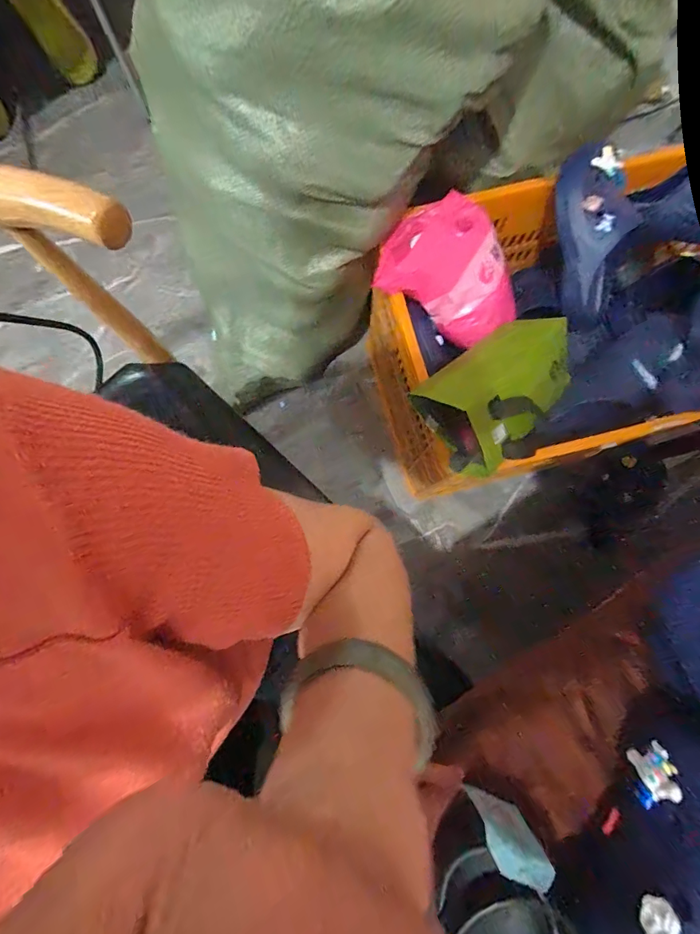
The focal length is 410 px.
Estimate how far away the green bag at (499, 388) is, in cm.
58.5
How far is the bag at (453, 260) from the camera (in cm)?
66.4
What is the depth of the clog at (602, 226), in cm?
67.3
